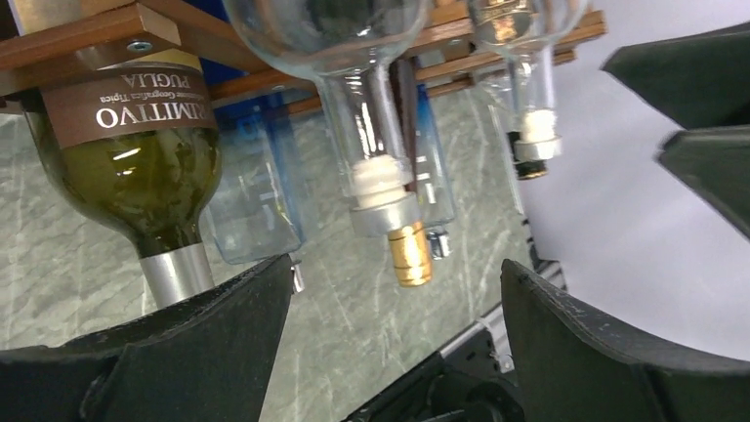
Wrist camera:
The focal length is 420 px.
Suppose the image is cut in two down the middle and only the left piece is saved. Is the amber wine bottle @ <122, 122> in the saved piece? yes
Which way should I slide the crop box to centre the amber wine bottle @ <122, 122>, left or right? left
